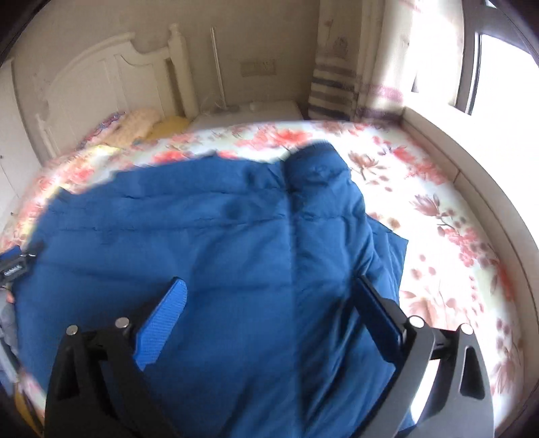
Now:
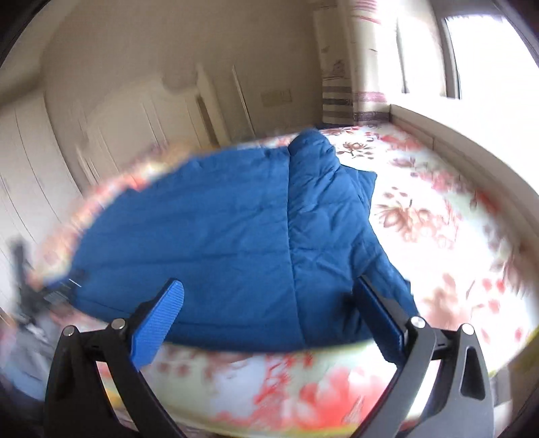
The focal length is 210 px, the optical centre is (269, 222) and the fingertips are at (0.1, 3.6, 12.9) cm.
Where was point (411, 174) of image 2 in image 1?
[438, 230]
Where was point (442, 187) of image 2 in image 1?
[468, 256]
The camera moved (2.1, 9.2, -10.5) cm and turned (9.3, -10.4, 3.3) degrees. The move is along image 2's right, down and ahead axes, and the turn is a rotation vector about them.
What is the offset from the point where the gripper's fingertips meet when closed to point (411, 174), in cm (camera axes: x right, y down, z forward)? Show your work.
In image 1: (438, 230)
Lens distortion: too large to triangulate
Estimated depth ≈ 24.8 cm
Right of the camera ≈ 20.7 cm
Down from the camera ≈ -6.9 cm
From the fingertips = (right, down, depth) - fingertips = (20.7, -6.9, 24.8) - (0.1, 3.6, 12.9) = (20.6, -10.5, 11.9) cm
Would the fingertips close on that exact spot? no
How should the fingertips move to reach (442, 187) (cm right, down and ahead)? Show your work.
In image 1: (468, 256)
Lens distortion: too large to triangulate
Estimated depth ≈ 20.5 cm
Right of the camera ≈ 23.1 cm
Down from the camera ≈ -4.6 cm
From the fingertips = (right, down, depth) - fingertips = (23.1, -4.6, 20.5) - (0.1, 3.6, 12.9) = (23.0, -8.2, 7.6) cm
Would the fingertips close on that exact spot? no
